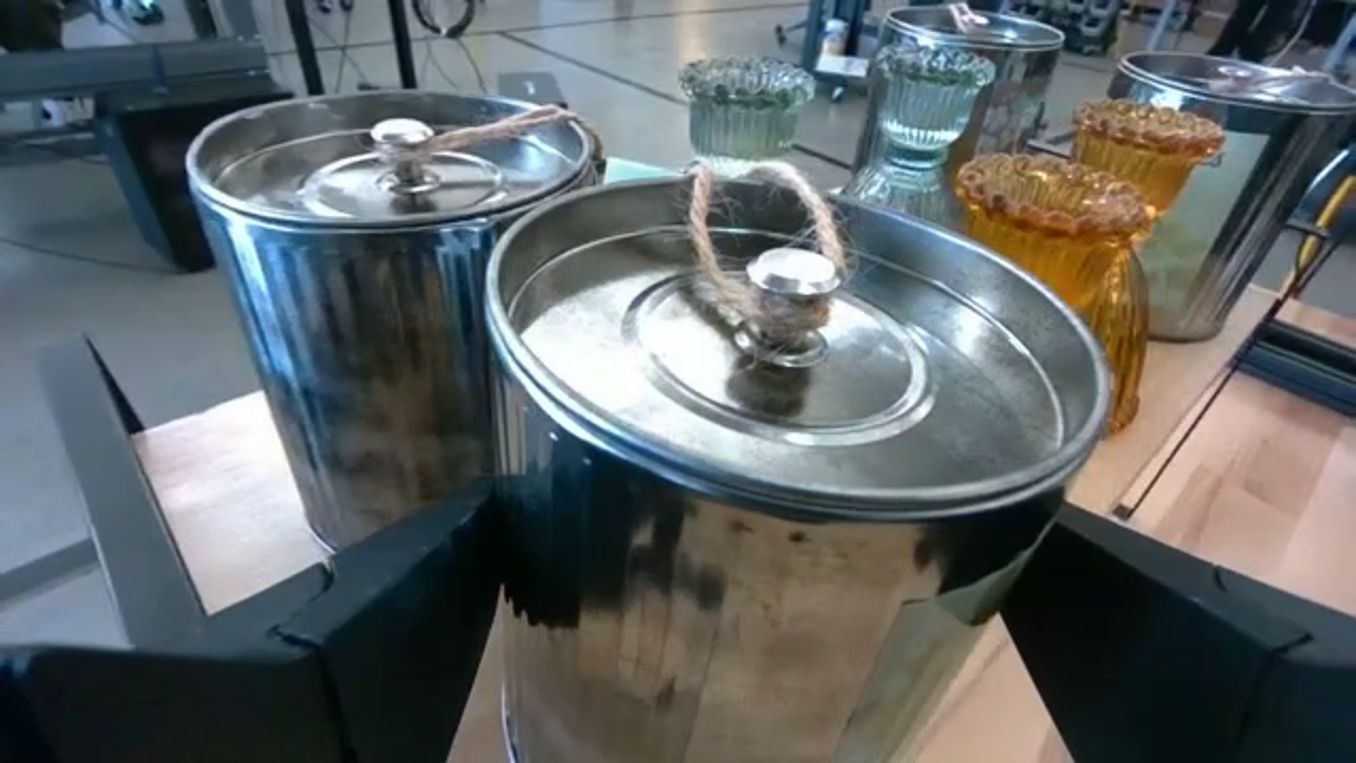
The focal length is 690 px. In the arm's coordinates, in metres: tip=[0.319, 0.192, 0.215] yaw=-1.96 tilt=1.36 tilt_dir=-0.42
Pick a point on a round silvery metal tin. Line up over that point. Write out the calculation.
Round silvery metal tin: pixel (943, 414)
Where the gripper would land: (747, 508)
Error right in the image ≈ 0.017 m
Error up in the image ≈ -0.016 m (measured in the arm's xy plane; from this camera angle, the point appears above the landing spot)
Image right, in the arm's axes = (cos(yaw), sin(yaw)) = (cos(-1.96), sin(-1.96)) = (-0.379, -0.925)
Image up, in the arm's axes = (-sin(yaw), cos(yaw)) = (0.925, -0.379)
Move = error right * image right + error up * image up = 0.017 * (-0.379, -0.925) + (-0.016) * (0.925, -0.379) = (-0.021, -0.010) m
New position = tip + move = (0.319, 0.192) + (-0.021, -0.010) = (0.298, 0.182) m
Distance to move = sqrt((-0.021)^2 + (-0.010)^2) = 0.023 m
Lined up already (within 0.02 m)? 0.023 >= 0.02, so no
